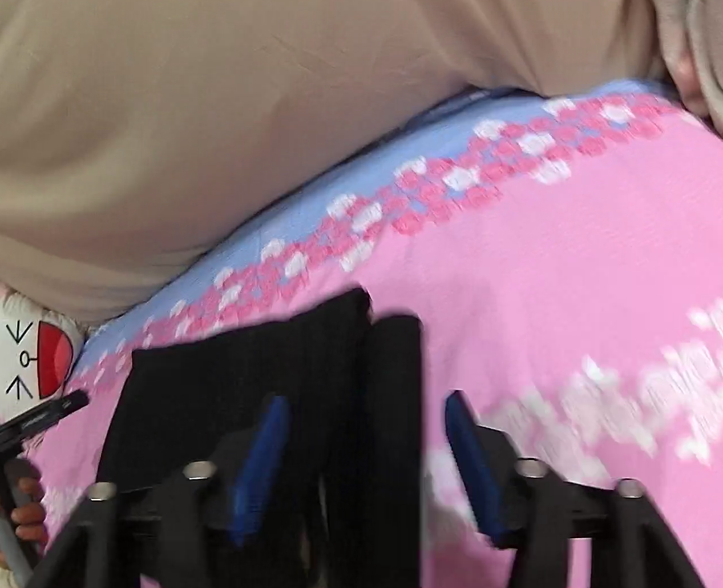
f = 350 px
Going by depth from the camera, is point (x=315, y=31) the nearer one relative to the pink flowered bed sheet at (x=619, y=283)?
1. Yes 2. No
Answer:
2. No
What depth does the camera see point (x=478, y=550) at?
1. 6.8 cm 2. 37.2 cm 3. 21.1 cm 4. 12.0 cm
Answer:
4. 12.0 cm
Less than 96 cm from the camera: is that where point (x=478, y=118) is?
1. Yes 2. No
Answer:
1. Yes
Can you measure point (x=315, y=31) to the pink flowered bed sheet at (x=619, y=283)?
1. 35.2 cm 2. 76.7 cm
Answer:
1. 35.2 cm
